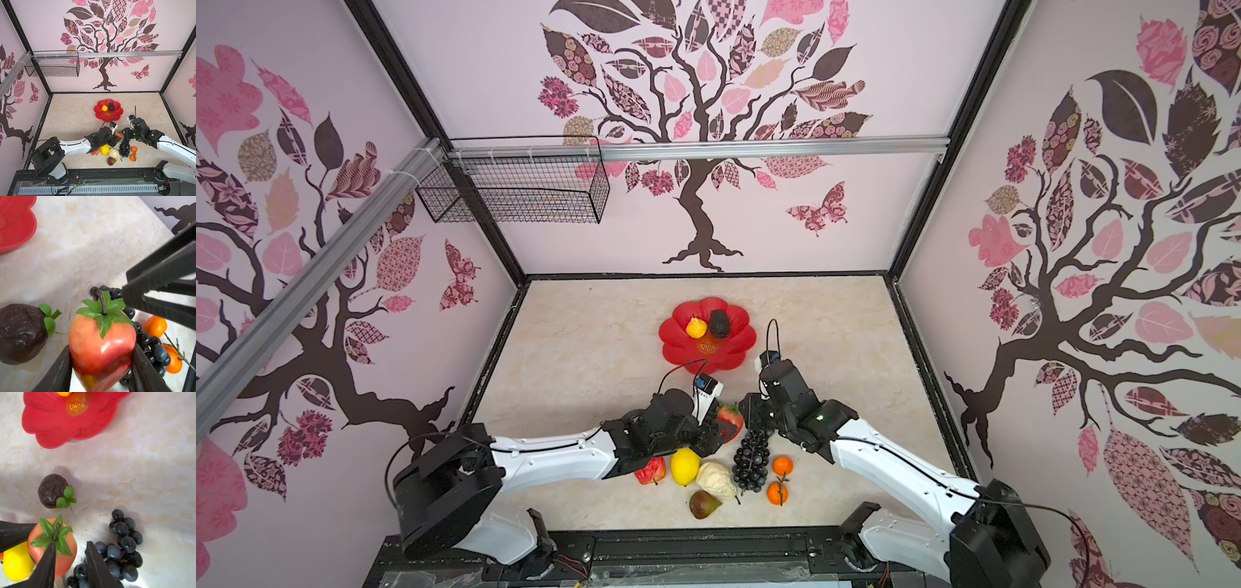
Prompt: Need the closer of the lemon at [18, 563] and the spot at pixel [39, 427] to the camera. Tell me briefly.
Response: Looks like the lemon at [18, 563].

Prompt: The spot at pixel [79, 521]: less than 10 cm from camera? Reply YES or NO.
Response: NO.

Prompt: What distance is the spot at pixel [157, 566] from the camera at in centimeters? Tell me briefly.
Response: Roughly 18.7 cm from the viewpoint.

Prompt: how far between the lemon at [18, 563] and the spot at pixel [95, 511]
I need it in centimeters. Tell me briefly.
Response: Approximately 16.0 cm.

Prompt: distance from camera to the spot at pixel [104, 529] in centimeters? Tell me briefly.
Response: It's 20.5 cm away.

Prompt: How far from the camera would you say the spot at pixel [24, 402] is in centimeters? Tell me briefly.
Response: I'd estimate 21.9 cm.

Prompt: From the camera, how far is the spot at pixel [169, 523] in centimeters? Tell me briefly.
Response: 19.1 cm.

